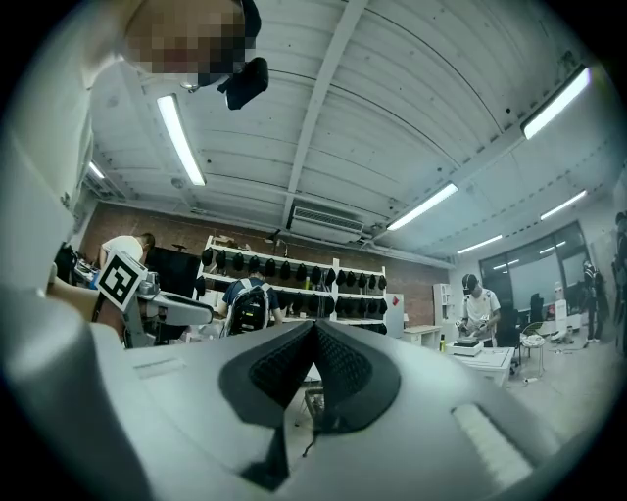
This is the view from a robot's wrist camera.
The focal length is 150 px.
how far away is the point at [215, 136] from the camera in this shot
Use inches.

Roughly 51.5 in

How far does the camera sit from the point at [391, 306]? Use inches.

Roughly 98.2 in

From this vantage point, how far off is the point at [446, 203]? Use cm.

Roughly 198.9 cm

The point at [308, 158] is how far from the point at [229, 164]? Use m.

Roughly 1.125 m

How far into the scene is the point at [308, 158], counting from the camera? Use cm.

Roughly 166.0 cm

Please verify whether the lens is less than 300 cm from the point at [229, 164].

Yes

